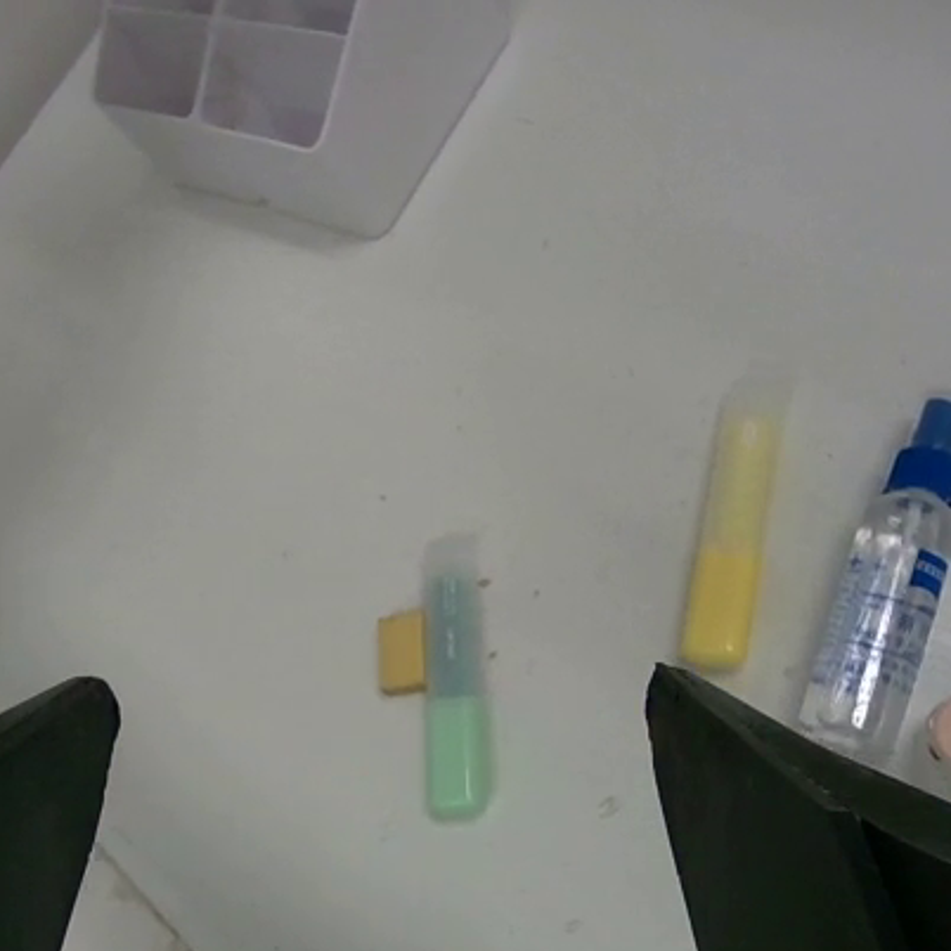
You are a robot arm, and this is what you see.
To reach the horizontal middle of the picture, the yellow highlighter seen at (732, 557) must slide left.
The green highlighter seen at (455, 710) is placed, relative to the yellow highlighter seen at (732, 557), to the left in this shot.
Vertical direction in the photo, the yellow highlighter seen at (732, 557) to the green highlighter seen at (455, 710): down.
